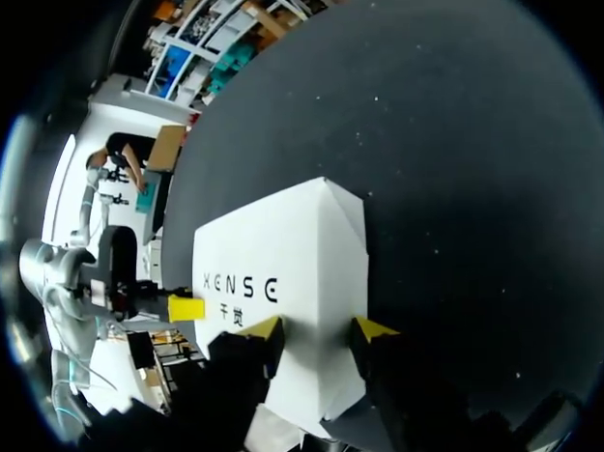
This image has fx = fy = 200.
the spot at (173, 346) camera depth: 71.7 inches
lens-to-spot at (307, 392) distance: 3.3 inches
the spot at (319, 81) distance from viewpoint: 7.4 inches
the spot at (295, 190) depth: 4.5 inches
